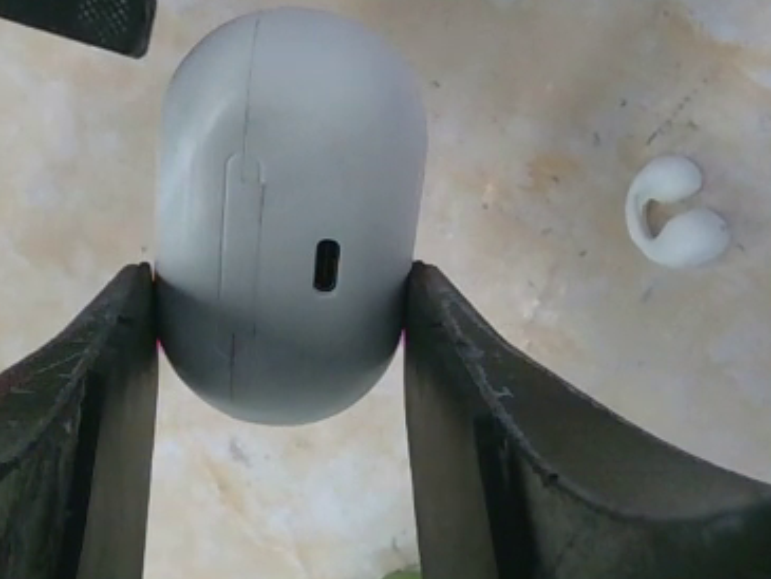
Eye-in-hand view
* **the closed white pebble-shaped charging case located at (x=288, y=178) measured width (cm):** 4
* **the closed white pebble-shaped charging case located at (x=288, y=178) camera distance (cm):** 13
* **approx. length of the closed white pebble-shaped charging case located at (x=288, y=178) (cm):** 6
